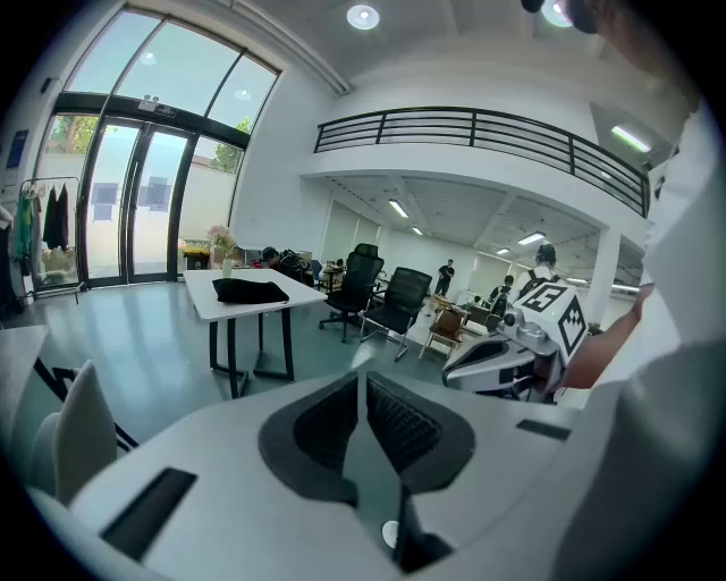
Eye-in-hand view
(1) Camera-to-pixel x=260, y=249 range in metres? Number only.
Solution: 2.77
(2) Camera-to-pixel x=456, y=263 range in metres? Number only.
Solution: 4.61
(3) Camera-to-pixel x=256, y=333 range in metres? Number only.
Solution: 1.68
(4) Camera-to-pixel x=234, y=184 range in metres? Number only.
Solution: 2.45
(5) Camera-to-pixel x=289, y=343 range in metres? Number only.
Solution: 1.12
(6) Camera-to-pixel x=396, y=301 range in metres? Number only.
Solution: 2.11
(7) Is pixel x=504, y=380 more than 0.3 m from where the picture was taken?
Solution: No.
(8) How far is pixel x=456, y=263 away from pixel x=504, y=380 in metres? Number only.
Solution: 5.22
